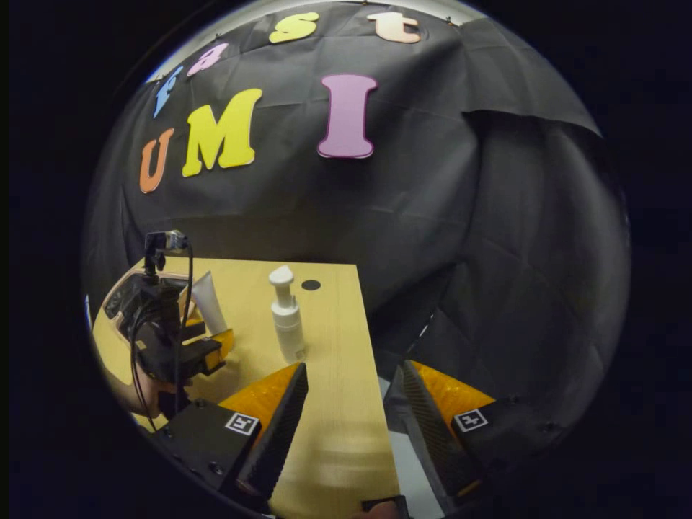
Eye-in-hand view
[request] How far is pixel column 509, row 129 to pixel column 370, row 293?
[1] 0.567 metres [2] 0.839 metres
[reply] 2
[request] I want the depth gap: how far behind pixel column 264, row 389 is pixel column 280, row 288?
[1] 0.477 metres [2] 0.964 metres [3] 0.236 metres
[reply] 3
[request] What's the distance from my viewpoint to pixel column 326, row 146?
[1] 0.331 metres [2] 0.654 metres
[reply] 2
[request] Find out if pixel column 370, row 293 is farther than 0.64 metres from the camera
[1] Yes [2] No
[reply] 1
[request] Could you work out the distance between pixel column 280, row 288 and pixel column 269, row 198?
[1] 1.507 metres [2] 0.505 metres [3] 0.873 metres
[reply] 2
[request] If I'm looking through this camera, how far away is pixel column 269, row 198?
[1] 3.021 metres [2] 1.482 metres [3] 0.357 metres [4] 0.727 metres
[reply] 4
